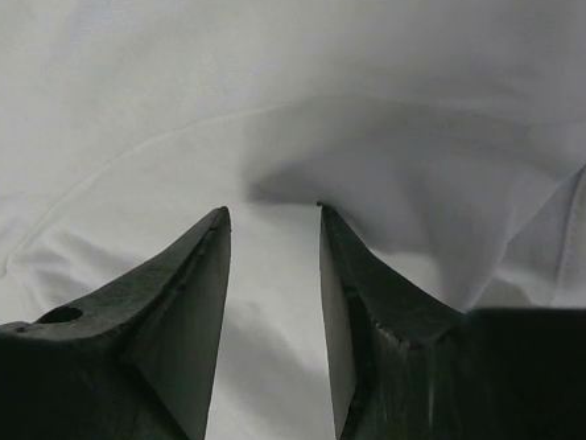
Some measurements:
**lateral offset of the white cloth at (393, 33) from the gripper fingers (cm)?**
Right 2.7 centimeters.

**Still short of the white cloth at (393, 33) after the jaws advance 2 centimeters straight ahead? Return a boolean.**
False

